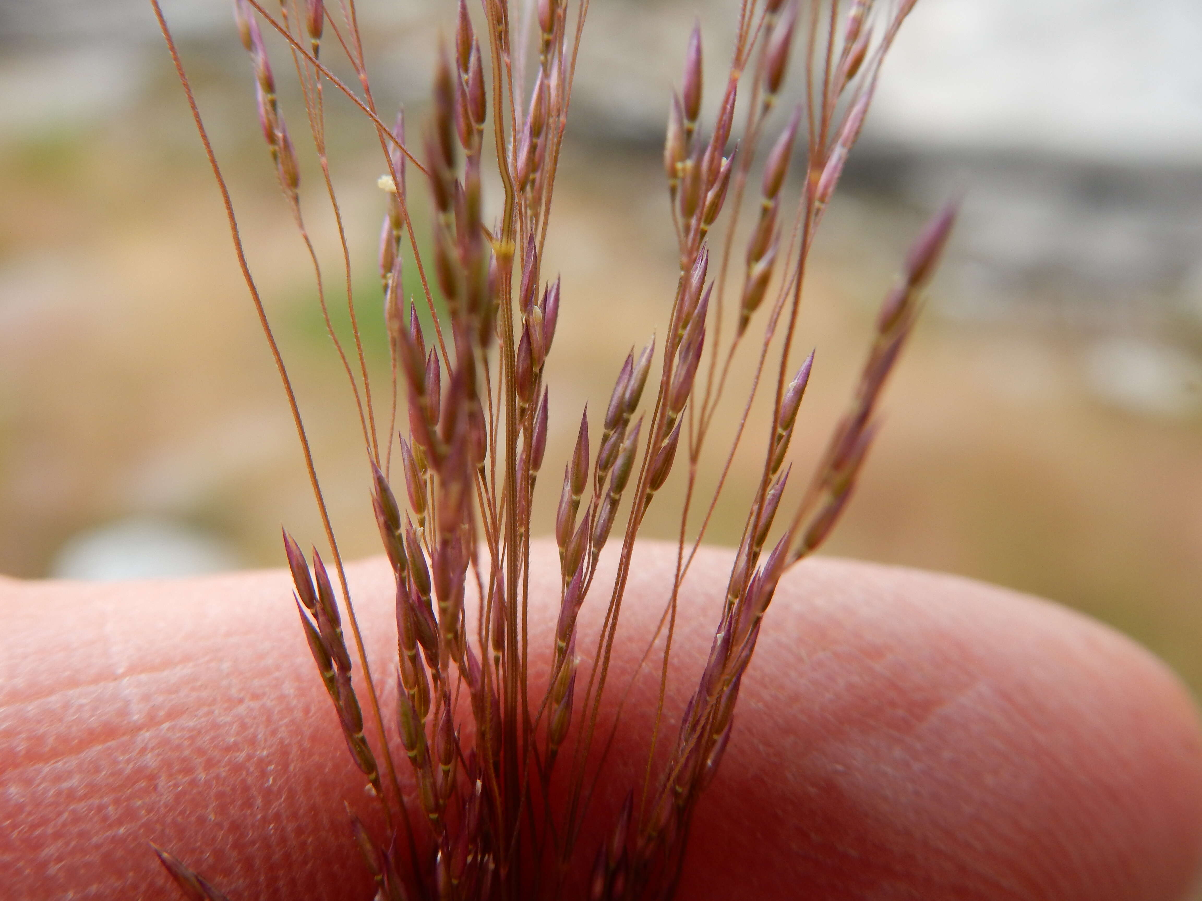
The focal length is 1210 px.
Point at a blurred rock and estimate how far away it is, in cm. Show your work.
Location: (143, 550)
Edge pixels: (56, 555), (232, 550)
Size in the image = sqrt((232 - 56)^2 + (555 - 550)^2) = 176 px
Real size: about 8.0 cm
Distance from the camera = focal length * real size / size in the image = 1210 * 8.0 / 176 = 55.0 cm
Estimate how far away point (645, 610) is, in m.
0.28
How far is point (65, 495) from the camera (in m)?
0.58
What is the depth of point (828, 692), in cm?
27.6
